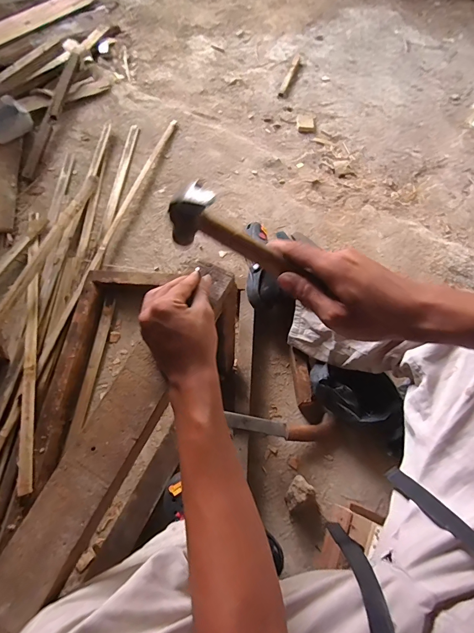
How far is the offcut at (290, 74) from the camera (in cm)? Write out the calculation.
Edges: (299, 55), (279, 97)
Physical size ~ 18.3 cm
Size in pixels = sqrt((299 - 279)**2 + (97 - 55)**2) = 47 px
Focal length ~ 340 px
Distance from the camera = focal length * physical size / size in pixels = 340 * 18.3 / 47 = 132.4 cm
